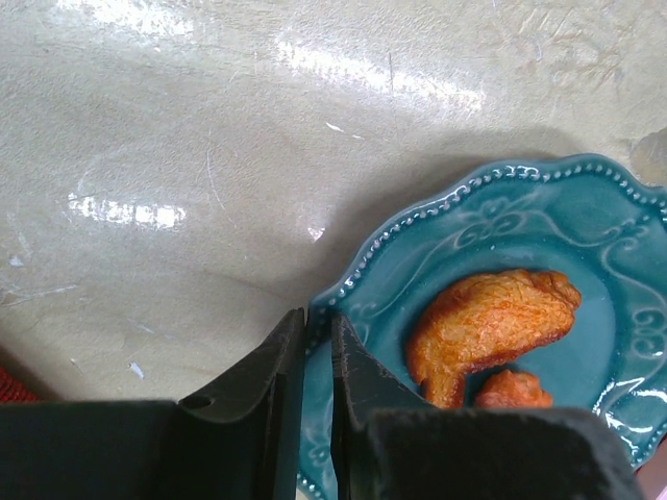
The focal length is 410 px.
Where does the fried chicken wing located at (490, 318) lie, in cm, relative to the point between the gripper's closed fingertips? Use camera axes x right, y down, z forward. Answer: (6.6, 0.1, 0.8)
